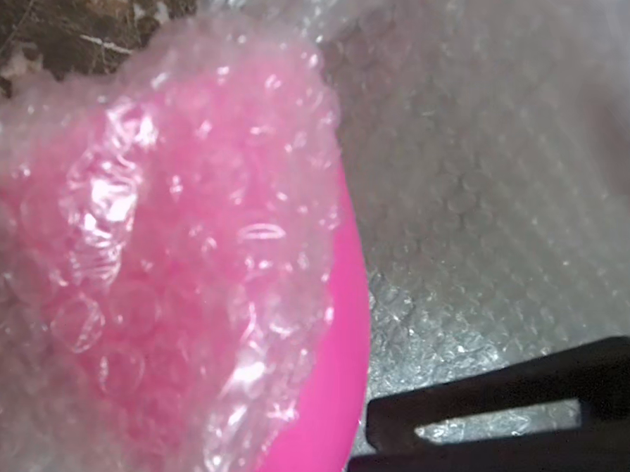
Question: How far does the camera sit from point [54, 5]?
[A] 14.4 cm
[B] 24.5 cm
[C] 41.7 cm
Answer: [A]

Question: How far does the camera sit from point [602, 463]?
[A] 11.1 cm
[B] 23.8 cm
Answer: [A]

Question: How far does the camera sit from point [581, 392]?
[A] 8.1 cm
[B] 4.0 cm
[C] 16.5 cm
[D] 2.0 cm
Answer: [C]

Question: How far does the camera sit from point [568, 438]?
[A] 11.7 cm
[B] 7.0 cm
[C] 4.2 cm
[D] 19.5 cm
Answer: [A]

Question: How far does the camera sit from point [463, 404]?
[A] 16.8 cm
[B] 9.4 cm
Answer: [A]

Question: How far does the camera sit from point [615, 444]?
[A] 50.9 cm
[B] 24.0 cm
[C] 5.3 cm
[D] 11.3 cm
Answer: [D]

